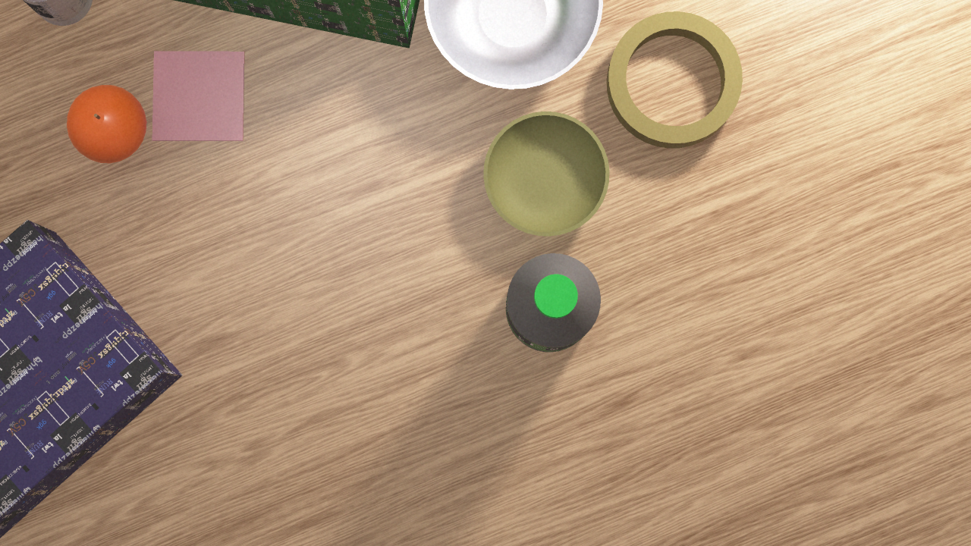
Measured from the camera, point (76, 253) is 1.34 metres away.
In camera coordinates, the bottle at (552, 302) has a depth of 1.20 metres.
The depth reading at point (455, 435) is 1.33 metres.
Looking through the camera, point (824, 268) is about 1.34 metres away.
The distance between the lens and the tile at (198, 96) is 1.35 metres.
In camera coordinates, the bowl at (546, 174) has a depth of 1.34 metres.
